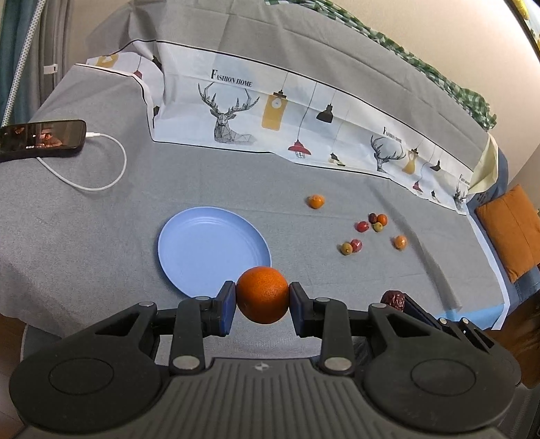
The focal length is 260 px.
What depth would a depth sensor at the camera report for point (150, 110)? 20.7 inches
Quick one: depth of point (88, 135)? 11.3 inches
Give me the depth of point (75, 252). 9.4 inches
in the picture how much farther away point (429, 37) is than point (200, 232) 10.3 inches
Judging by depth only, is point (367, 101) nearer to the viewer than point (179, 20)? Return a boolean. false
